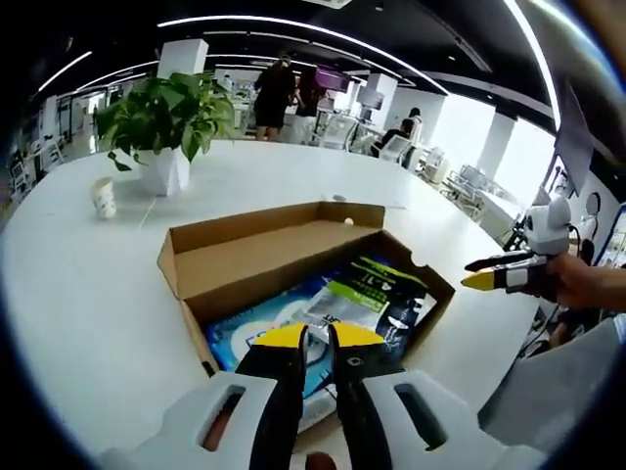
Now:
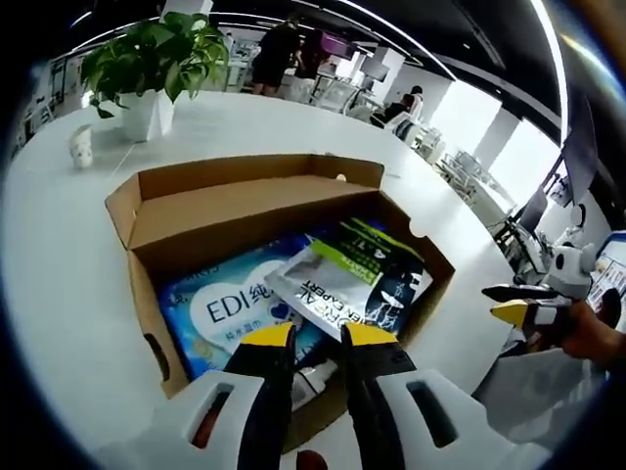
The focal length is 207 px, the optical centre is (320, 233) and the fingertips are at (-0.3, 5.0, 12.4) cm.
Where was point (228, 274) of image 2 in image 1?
[261, 314]
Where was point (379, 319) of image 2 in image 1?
[386, 340]
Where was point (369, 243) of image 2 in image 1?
[376, 278]
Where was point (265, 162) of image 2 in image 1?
[282, 213]
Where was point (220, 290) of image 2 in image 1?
[255, 327]
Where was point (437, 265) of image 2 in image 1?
[439, 289]
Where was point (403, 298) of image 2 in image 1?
[407, 320]
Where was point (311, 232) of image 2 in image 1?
[327, 274]
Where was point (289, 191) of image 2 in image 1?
[306, 239]
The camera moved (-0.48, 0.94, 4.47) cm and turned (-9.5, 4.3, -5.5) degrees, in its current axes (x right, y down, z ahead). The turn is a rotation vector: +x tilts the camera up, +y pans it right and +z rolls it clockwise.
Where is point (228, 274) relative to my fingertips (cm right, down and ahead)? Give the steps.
In image 1: (261, 314)
Lens distortion: too large to triangulate
Estimated depth ≈ 17.0 cm
Right of the camera ≈ -8.3 cm
Down from the camera ≈ 3.7 cm
From the fingertips = (right, down, depth) - fingertips = (-8.3, 3.7, 17.0) - (-0.3, 5.0, 12.4) = (-8.0, -1.3, 4.6) cm
Is that point where the fingertips would close? no
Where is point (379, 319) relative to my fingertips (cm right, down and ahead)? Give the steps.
In image 1: (386, 340)
Lens distortion: too large to triangulate
Estimated depth ≈ 15.9 cm
Right of the camera ≈ 4.9 cm
Down from the camera ≈ 7.2 cm
From the fingertips = (right, down, depth) - fingertips = (4.9, 7.2, 15.9) - (-0.3, 5.0, 12.4) = (5.2, 2.2, 3.5) cm
Is that point where the fingertips would close? no
